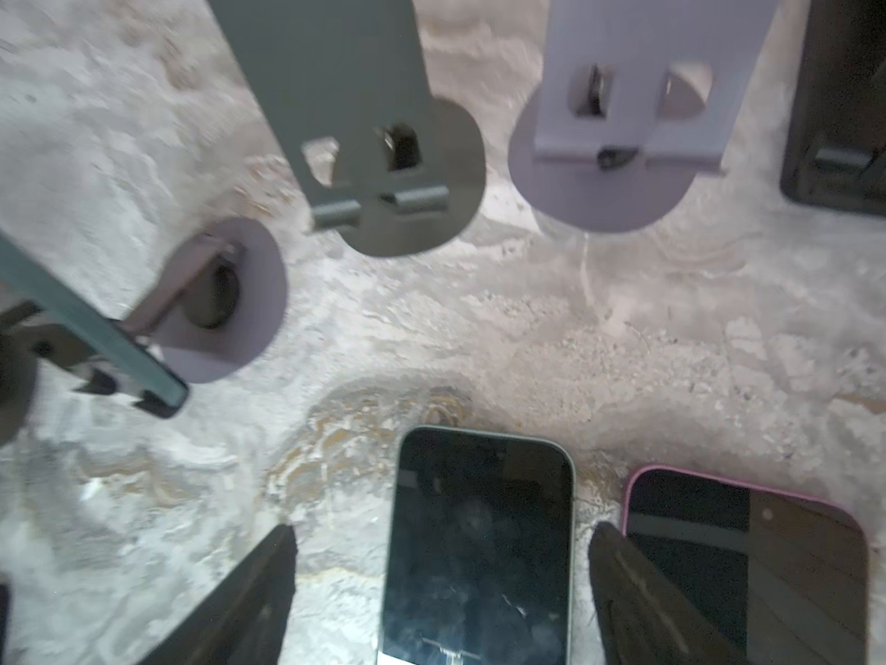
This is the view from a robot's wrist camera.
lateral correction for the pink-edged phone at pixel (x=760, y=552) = right
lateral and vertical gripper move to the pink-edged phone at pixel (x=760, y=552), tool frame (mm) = right 106; down 31
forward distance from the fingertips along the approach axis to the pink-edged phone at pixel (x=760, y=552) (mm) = 21
